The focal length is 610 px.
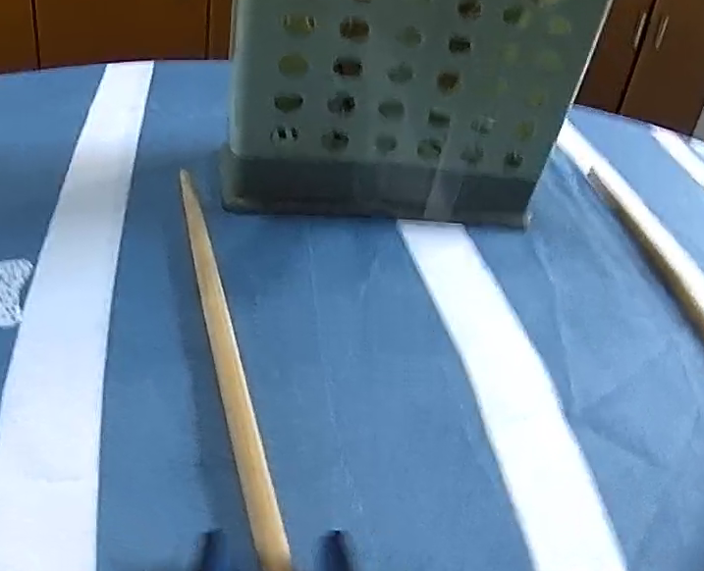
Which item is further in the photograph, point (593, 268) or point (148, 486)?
point (593, 268)

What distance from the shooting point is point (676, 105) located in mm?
1679

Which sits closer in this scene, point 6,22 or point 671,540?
point 671,540

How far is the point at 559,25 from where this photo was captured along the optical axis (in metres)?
0.19

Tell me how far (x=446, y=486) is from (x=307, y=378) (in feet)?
0.16

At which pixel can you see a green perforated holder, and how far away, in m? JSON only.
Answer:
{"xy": [422, 60], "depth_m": 0.198}

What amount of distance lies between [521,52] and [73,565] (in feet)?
0.69

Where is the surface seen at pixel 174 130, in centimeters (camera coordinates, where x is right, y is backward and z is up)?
(-8.1, -27.0, 7.5)

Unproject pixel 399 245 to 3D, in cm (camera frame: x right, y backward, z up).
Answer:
(1.8, -22.6, 1.5)

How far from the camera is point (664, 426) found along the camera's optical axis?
18.0 centimetres

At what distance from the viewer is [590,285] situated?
233 millimetres

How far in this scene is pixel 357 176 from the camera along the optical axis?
0.22 metres

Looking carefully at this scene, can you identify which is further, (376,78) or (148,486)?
(376,78)

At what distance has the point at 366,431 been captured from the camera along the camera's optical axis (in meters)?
0.16

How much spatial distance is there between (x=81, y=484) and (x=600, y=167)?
32.3 cm

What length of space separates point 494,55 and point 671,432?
0.460ft

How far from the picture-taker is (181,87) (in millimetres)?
311

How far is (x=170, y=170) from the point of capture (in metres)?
0.24
